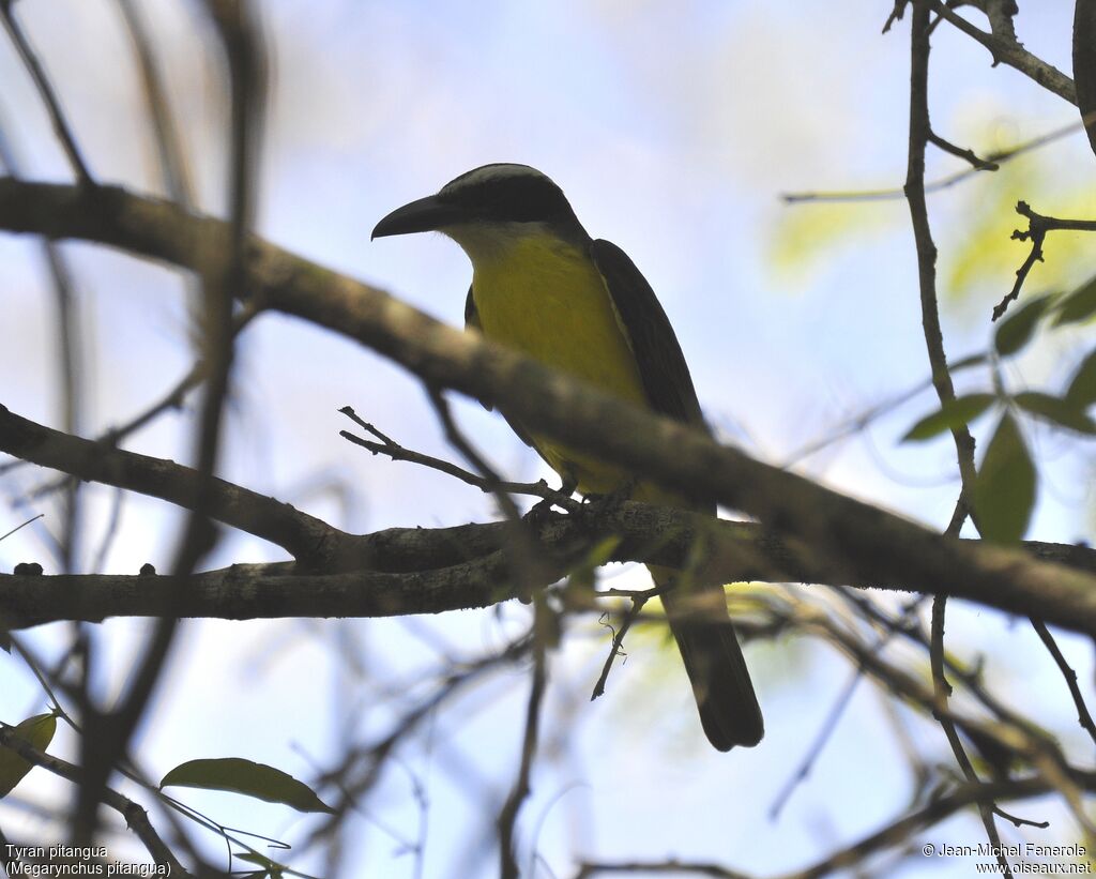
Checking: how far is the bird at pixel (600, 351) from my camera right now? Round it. The camera sees the bird at pixel (600, 351) at a depth of 58 cm.
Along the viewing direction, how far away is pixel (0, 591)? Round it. The depth of pixel (0, 591) is 45 cm.
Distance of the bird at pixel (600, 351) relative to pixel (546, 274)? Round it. A string stretched from pixel (546, 274) to the bird at pixel (600, 351) would measure 4 cm.
